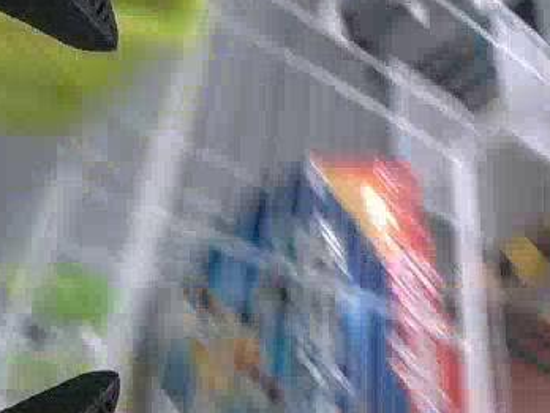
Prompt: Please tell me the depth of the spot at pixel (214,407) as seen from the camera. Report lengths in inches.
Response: 17.5 inches

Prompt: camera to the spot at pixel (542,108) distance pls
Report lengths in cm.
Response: 47.1 centimeters

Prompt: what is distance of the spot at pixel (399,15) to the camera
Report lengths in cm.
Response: 236.8 centimeters

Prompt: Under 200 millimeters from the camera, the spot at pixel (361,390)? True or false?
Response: False

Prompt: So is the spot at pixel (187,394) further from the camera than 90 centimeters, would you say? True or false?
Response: False

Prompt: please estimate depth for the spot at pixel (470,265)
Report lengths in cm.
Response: 48.0 centimeters

